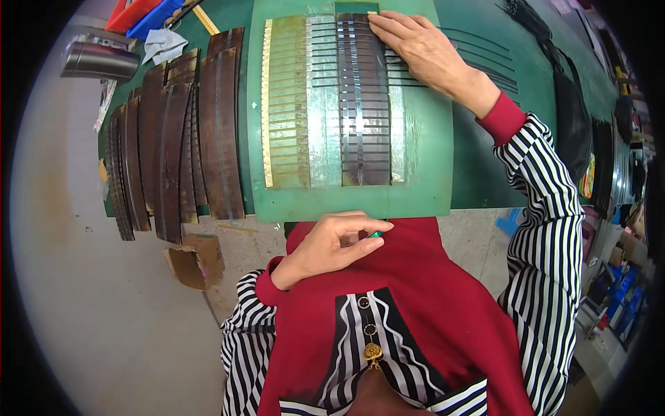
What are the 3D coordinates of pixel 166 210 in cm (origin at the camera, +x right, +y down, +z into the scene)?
(-28.7, 0.1, 27.3)

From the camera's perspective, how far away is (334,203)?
30.1cm

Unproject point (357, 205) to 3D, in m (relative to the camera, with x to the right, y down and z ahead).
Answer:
(0.029, -0.007, 0.301)

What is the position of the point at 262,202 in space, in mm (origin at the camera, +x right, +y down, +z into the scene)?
(-108, -11, 296)

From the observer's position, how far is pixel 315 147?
27.7 centimetres

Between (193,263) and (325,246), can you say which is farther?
(193,263)

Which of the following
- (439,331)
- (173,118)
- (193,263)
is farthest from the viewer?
(193,263)

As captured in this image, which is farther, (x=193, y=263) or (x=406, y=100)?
(x=193, y=263)

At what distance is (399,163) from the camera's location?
0.283m

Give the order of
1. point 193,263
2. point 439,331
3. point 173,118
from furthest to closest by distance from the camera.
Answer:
1. point 193,263
2. point 173,118
3. point 439,331

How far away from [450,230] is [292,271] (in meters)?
1.109

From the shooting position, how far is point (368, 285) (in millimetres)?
208

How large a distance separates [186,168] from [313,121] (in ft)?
0.678

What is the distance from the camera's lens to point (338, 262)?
0.815 ft

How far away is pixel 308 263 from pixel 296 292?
0.128ft

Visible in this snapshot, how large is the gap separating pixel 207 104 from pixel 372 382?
1.300 ft

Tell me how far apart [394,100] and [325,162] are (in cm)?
13.0

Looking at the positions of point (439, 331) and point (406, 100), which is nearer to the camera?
point (439, 331)

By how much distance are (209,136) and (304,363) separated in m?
0.315

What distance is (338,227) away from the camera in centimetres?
25.6

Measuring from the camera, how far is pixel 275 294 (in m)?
0.267

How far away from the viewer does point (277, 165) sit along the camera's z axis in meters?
0.280

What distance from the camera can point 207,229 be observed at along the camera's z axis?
1091 millimetres
